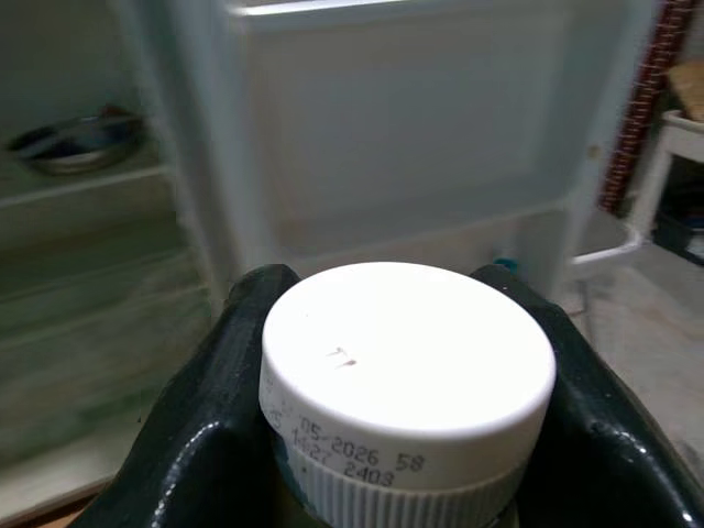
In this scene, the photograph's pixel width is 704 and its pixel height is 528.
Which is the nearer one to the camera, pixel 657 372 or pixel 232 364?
pixel 232 364

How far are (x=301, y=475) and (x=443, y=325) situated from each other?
2.8 cm

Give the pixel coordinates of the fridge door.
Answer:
(419, 153)

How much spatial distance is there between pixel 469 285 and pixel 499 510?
1.29 inches

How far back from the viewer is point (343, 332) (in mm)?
61

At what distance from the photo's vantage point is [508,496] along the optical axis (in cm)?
6.2

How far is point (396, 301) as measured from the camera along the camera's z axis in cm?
6.7

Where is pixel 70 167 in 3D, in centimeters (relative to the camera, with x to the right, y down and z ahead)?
(-34.0, -11.1, 53.4)

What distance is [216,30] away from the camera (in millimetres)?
322

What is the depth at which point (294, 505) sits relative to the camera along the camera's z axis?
62mm

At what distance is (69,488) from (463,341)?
760 millimetres

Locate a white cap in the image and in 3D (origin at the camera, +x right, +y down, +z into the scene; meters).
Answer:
[408, 362], at (0.008, 0.014, 0.058)

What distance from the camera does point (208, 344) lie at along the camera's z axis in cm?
6.7

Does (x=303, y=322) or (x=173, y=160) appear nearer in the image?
(x=303, y=322)

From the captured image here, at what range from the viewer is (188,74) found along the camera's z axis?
0.34 m

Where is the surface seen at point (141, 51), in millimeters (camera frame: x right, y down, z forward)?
(-149, -148, 313)

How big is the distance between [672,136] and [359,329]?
1.36 meters

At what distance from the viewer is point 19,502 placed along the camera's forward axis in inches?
23.76
